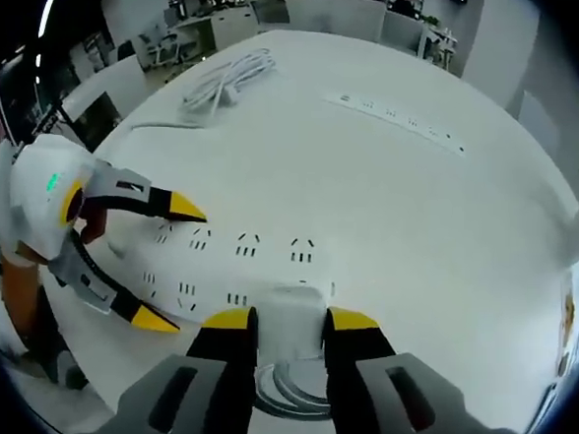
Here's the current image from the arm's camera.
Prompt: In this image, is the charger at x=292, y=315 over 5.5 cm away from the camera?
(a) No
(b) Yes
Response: (b)

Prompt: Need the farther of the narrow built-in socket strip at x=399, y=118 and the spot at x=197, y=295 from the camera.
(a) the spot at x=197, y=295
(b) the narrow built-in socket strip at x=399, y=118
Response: (b)

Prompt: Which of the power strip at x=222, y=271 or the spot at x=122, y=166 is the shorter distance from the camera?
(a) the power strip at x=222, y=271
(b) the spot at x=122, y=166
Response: (a)

